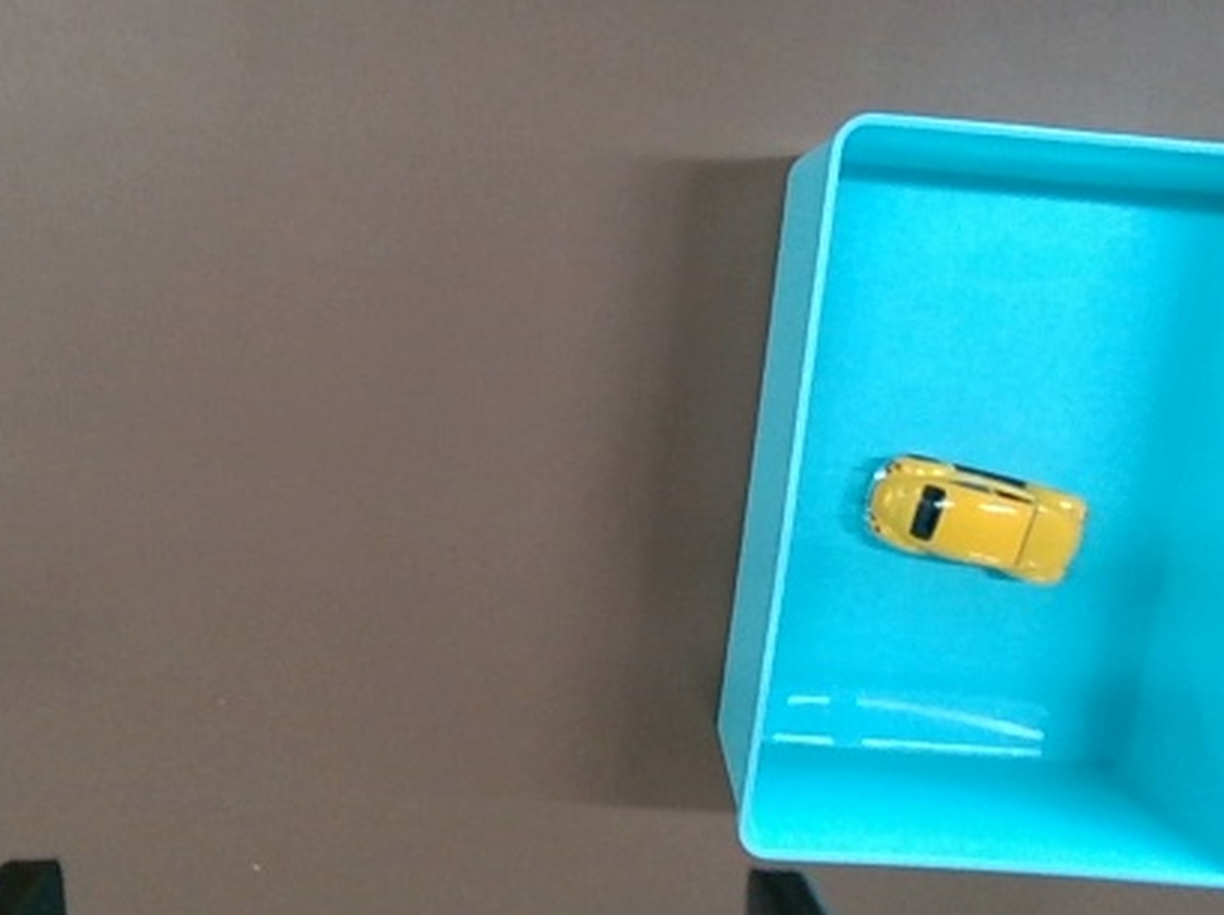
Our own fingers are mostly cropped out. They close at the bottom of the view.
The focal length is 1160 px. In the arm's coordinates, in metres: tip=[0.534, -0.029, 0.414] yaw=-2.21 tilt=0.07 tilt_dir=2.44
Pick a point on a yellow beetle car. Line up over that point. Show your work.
Yellow beetle car: at (953, 512)
Where the gripper would land: (465, 439)
Error right in the image ≈ 0.231 m
Error up in the image ≈ -0.031 m
Image right, in the arm's axes = (cos(yaw), sin(yaw)) = (cos(-2.21), sin(-2.21)) = (-0.597, -0.803)
Image up, in the arm's axes = (-sin(yaw), cos(yaw)) = (0.803, -0.597)
Move = error right × image right + error up × image up = 0.231 × (-0.597, -0.803) + (-0.031) × (0.803, -0.597) = (-0.163, -0.167) m
Target = tip + move = (0.534, -0.029) + (-0.163, -0.167) = (0.371, -0.196) m
Distance to move = √((-0.163)² + (-0.167)²) = 0.233 m
Already lined up (within 0.02 m)? 0.233 ≥ 0.02, so no
